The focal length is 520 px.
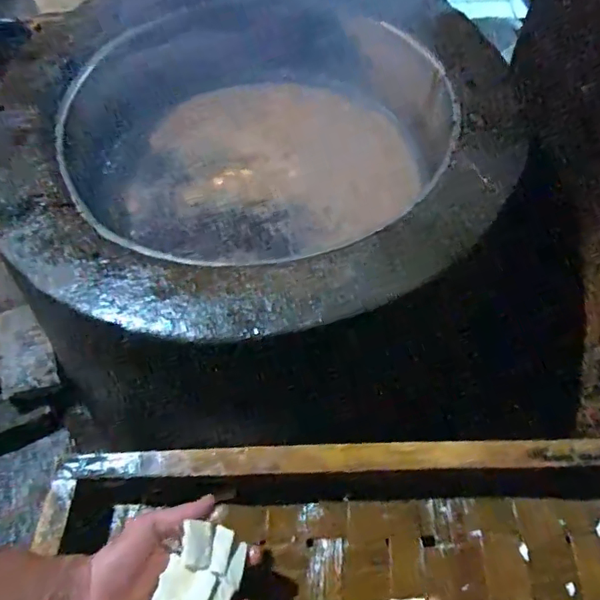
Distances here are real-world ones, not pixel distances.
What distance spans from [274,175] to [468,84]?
19.16 inches

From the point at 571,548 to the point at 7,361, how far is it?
1.23 m

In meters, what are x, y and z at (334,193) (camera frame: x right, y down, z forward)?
(0.082, -0.253, 1.204)

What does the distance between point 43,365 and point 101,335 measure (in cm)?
49.1

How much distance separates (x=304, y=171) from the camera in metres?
1.25

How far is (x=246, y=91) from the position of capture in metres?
1.39

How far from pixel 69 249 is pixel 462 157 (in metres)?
0.77

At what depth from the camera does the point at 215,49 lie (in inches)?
54.44

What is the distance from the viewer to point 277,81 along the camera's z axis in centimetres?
146.6

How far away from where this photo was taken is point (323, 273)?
2.603 ft

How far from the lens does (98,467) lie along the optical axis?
53.6 cm

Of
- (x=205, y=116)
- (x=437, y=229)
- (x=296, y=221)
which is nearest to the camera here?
(x=437, y=229)

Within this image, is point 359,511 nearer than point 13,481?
Yes

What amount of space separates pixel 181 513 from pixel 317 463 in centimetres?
13.4

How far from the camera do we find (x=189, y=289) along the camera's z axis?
785 mm

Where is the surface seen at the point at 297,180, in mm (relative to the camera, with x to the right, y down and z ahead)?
(-6, -286, 1216)

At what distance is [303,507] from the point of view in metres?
0.55

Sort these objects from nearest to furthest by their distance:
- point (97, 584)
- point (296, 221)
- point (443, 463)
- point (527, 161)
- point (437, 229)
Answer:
point (97, 584) < point (443, 463) < point (437, 229) < point (527, 161) < point (296, 221)

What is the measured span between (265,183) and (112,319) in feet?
1.89

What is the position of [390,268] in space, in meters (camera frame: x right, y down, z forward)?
(0.140, -0.050, 0.791)

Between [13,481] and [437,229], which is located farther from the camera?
[13,481]

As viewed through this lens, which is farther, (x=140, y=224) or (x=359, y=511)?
(x=140, y=224)

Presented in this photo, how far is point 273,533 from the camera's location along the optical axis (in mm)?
537
